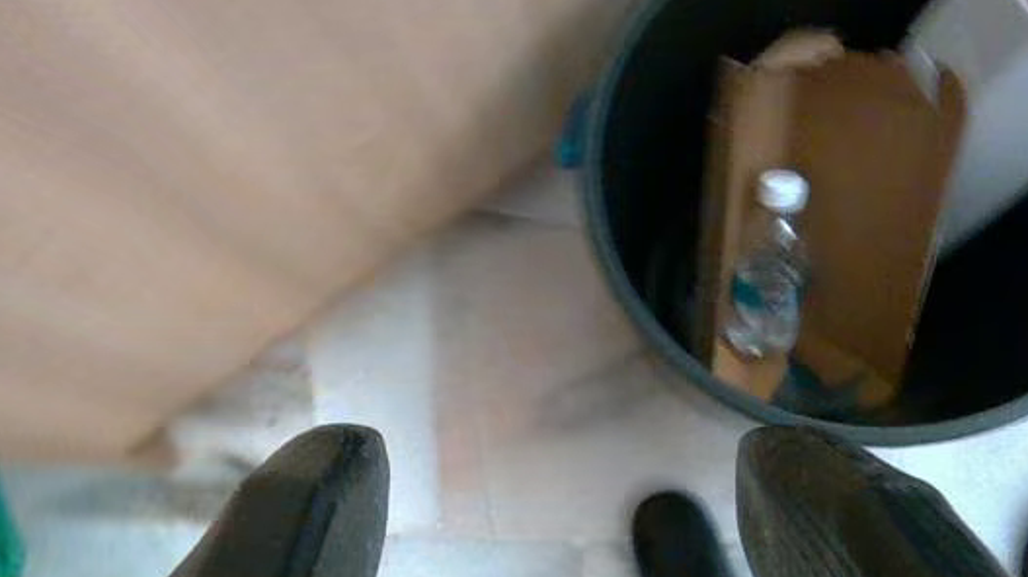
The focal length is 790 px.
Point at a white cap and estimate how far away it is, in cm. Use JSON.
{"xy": [783, 192], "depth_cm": 54.2}
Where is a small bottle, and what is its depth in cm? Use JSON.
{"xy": [769, 273], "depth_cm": 57.5}
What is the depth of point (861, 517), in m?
0.071
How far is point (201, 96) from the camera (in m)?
0.346
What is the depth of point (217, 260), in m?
0.465
